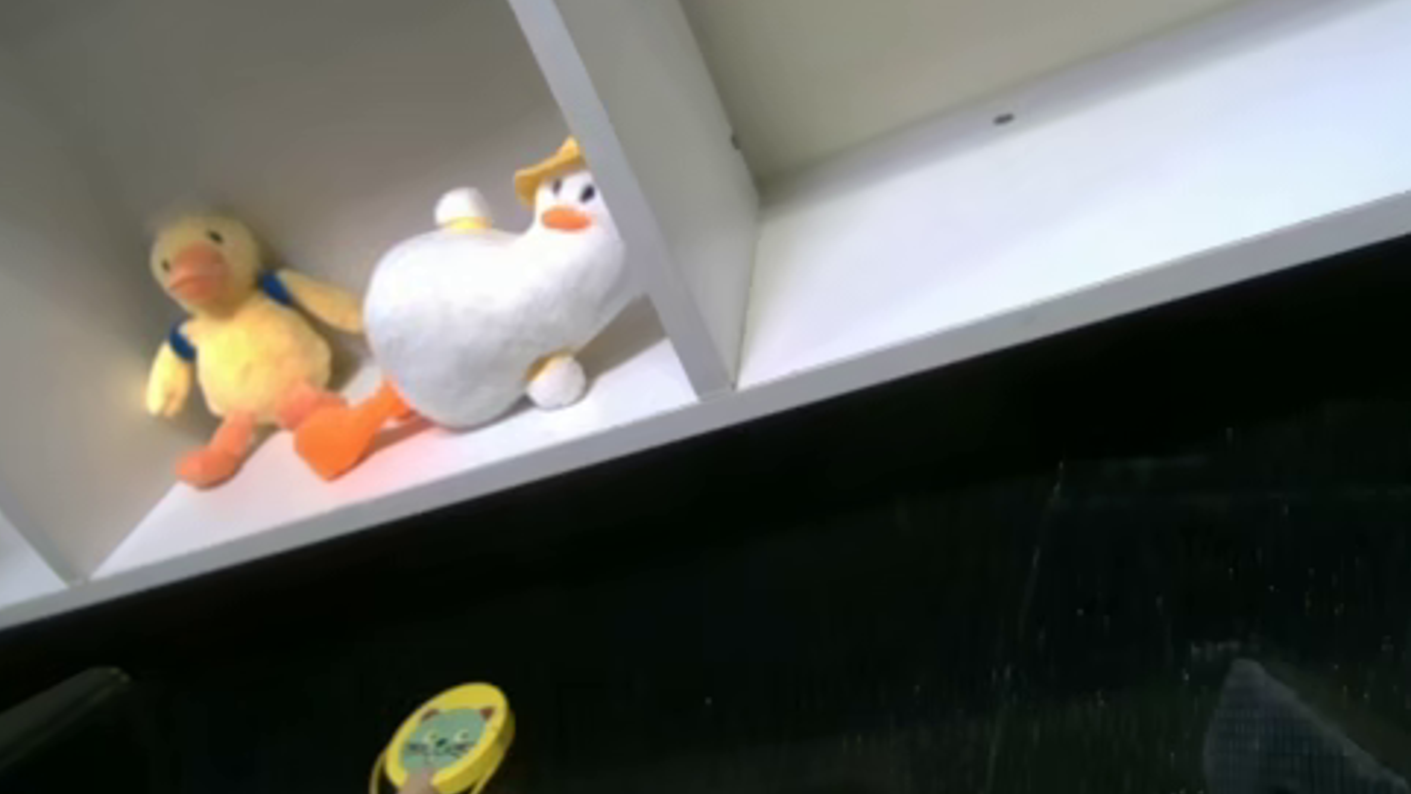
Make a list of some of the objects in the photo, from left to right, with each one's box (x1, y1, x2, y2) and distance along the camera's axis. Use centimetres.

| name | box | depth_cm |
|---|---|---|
| white shelf | [91, 305, 697, 586] | 40.2 |
| yellow duck plush toy | [146, 211, 363, 489] | 45.7 |
| white duck plush toy | [296, 138, 632, 478] | 34.4 |

